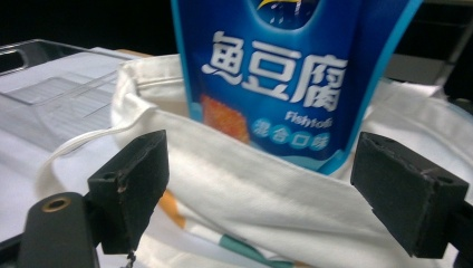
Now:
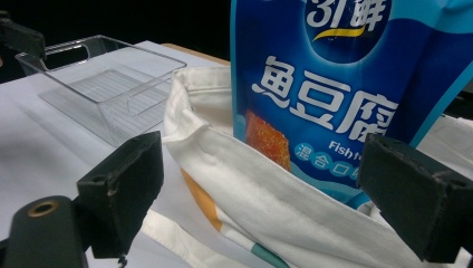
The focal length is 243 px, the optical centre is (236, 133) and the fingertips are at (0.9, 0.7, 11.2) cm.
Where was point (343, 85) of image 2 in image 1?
[293, 53]
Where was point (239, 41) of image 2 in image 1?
[183, 20]
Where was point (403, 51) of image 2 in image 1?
[345, 6]
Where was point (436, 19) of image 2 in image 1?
out of view
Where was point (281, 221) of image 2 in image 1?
[243, 200]
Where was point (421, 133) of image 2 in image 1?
[370, 90]
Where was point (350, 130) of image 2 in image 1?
[305, 97]
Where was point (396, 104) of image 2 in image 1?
[345, 61]
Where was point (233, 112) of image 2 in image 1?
[188, 101]
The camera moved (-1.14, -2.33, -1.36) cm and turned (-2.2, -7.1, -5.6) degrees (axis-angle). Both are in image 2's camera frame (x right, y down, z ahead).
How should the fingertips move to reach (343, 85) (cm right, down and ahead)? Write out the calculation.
Match in image 1: (293, 53)
Lens distortion: small
Without the rotation = (293, 53) rotated by (2.2, 7.1, 5.6) degrees = (335, 47)
Disparity in y = 47 - 85 = -38 px
Pixels from centre = 47 - 133 = -86 px
Depth = (focal length * move down - pixels from centre * move ahead) / disparity = (243 * (-2.33) - (-86) * (-1.36)) / (-38) = (-566.19 - 116.96) / (-38) = -683.15 / (-38) = 18.0 cm
Right of the camera = (x - centre x) * depth / focal length = (343 - 236) * 18.0 / 243 = 7.9 cm
Down from the camera = (y - centre y) * depth / focal length = (85 - 133) * 18.0 / 243 = -3.6 cm
Offset = (right, down, depth) - fingertips = (7.9, -3.6, 18.0) - (0.9, 0.7, 11.2) = (7.0, -4.3, 6.8) cm
Is that point where the fingertips would close? no
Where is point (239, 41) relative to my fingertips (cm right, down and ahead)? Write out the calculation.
Match in image 1: (183, 20)
Lens distortion: small
Without the rotation = (183, 20) rotated by (2.2, 7.1, 5.6) degrees = (225, 7)
Disparity in y = 7 - 41 = -34 px
Pixels from centre = 7 - 133 = -126 px
Depth = (focal length * move down - pixels from centre * move ahead) / disparity = (243 * (-2.33) - (-126) * (-1.36)) / (-34) = (-566.19 - 171.36) / (-34) = -737.55 / (-34) = 21.7 cm
Right of the camera = (x - centre x) * depth / focal length = (239 - 236) * 21.7 / 243 = 0.3 cm
Down from the camera = (y - centre y) * depth / focal length = (41 - 133) * 21.7 / 243 = -8.2 cm
Offset = (right, down, depth) - fingertips = (0.3, -8.2, 21.7) - (0.9, 0.7, 11.2) = (-0.6, -8.9, 10.5) cm
Is that point where the fingertips would close? no
